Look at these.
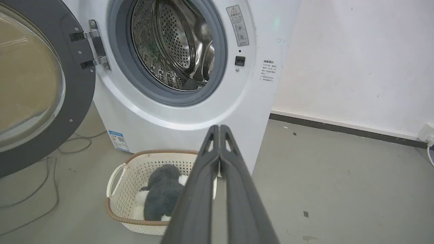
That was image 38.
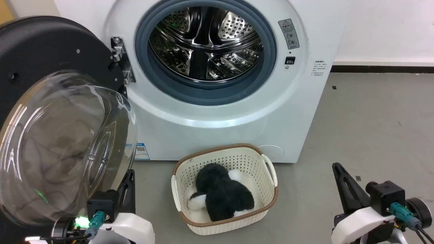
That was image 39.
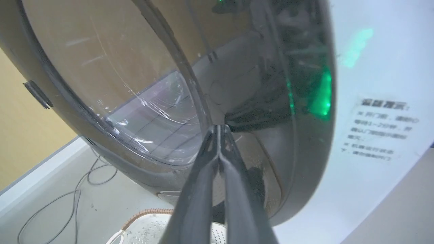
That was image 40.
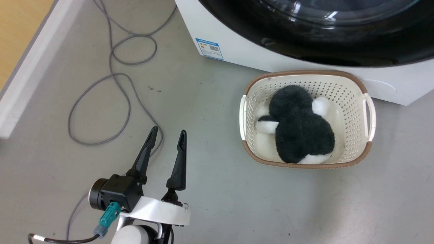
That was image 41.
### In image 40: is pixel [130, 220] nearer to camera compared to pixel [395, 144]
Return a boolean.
False

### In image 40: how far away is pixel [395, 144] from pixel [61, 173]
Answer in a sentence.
Measured in 3D, the distance from pixel [61, 173] to pixel [395, 144] is 119.7 cm.

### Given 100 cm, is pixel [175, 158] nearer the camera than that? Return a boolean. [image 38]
True

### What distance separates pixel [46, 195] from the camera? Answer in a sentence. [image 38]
Along the camera's viewing axis, pixel [46, 195] is 58.7 cm out.

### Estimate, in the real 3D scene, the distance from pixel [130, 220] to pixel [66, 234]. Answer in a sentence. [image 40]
Going straight from pixel [130, 220] to pixel [66, 234] covers 40.9 cm.

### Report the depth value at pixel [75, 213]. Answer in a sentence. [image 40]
The distance from the camera to pixel [75, 213] comes out to 63.3 cm.

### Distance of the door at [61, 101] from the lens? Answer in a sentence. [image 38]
From the lens, the door at [61, 101] is about 37.1 cm away.

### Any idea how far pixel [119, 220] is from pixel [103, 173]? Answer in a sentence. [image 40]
Pixel [103, 173] lies at a distance from pixel [119, 220] of about 28.3 cm.

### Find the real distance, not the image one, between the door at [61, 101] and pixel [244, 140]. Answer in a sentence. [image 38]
Measured point to point, the door at [61, 101] and pixel [244, 140] are 47.9 cm apart.

